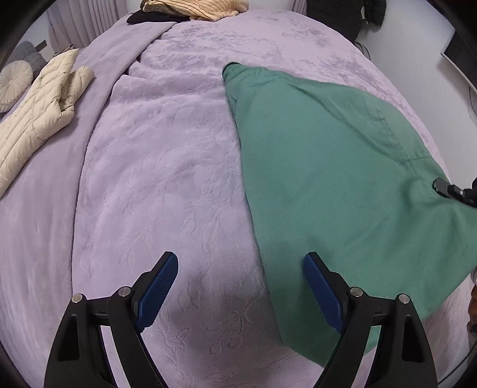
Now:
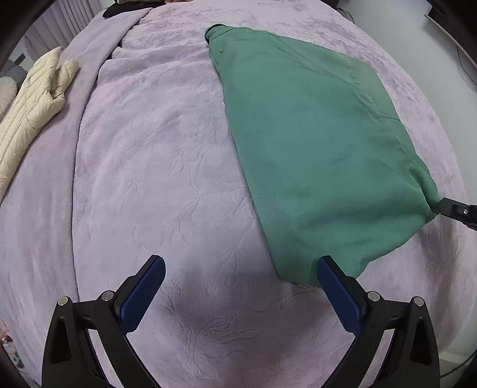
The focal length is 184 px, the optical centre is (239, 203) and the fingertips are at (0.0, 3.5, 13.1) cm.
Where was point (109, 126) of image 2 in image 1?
[118, 159]
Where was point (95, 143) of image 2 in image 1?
[102, 175]
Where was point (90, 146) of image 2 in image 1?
[96, 176]
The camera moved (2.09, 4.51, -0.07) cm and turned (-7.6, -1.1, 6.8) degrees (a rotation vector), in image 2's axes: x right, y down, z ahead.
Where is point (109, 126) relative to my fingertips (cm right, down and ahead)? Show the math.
Match in image 1: (118, 159)
Lens distortion: too large to triangulate
Estimated depth ~ 20.1 cm
Right of the camera ~ -19.0 cm
Down from the camera ~ -11.2 cm
Offset = (right, down, depth) - fingertips = (-19.0, -11.2, 20.1) - (0.0, 3.5, 13.1) = (-19.0, -14.7, 7.0) cm
If I closed now, would that point be between the fingertips? no
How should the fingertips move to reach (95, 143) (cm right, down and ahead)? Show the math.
Match in image 1: (102, 175)
Lens distortion: too large to triangulate
Estimated depth ~ 19.5 cm
Right of the camera ~ -20.8 cm
Down from the camera ~ -8.6 cm
Offset = (right, down, depth) - fingertips = (-20.8, -8.6, 19.5) - (0.0, 3.5, 13.1) = (-20.8, -12.1, 6.4) cm
If I closed now, would that point be between the fingertips? no
